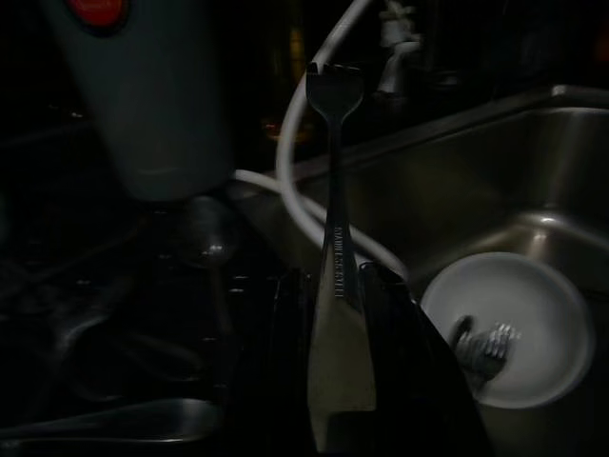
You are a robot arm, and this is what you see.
From the lens, the fork at pixel 334,248 is about 10.4 cm away.
Measured from the camera, the spot at pixel 58,340 is 19.6 cm away.
Between the spot at pixel 515,305 and the spot at pixel 579,268, the greater distance from the camera belongs to the spot at pixel 579,268.
Seen from the camera, the spot at pixel 216,242 lies at a depth of 25.2 cm.
Taking the spot at pixel 106,286 as the reference, the spot at pixel 201,132 is farther away by 7.9 cm.
A straight line from the spot at pixel 106,286 to the fork at pixel 334,248 would be 18.7 cm long.
